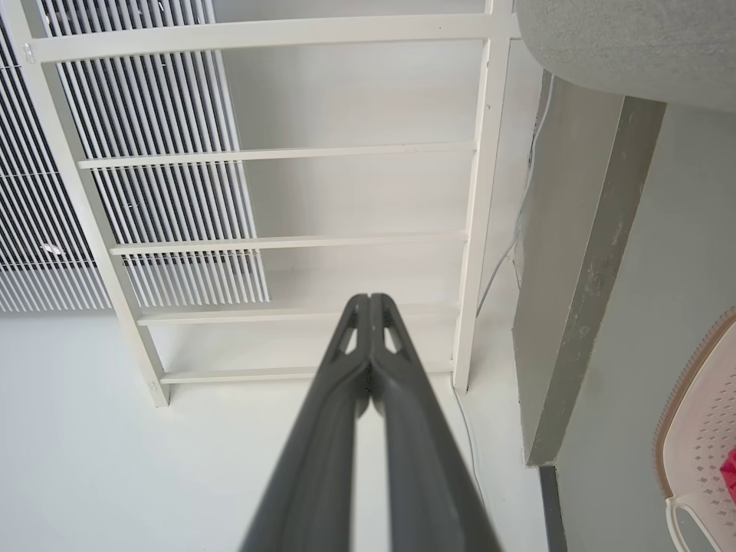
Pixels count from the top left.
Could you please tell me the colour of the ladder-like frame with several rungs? The ladder-like frame is white.
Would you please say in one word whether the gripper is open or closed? Closed
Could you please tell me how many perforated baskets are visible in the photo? One basket
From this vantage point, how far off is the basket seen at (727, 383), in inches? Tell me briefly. Somewhere near 15.7 inches.
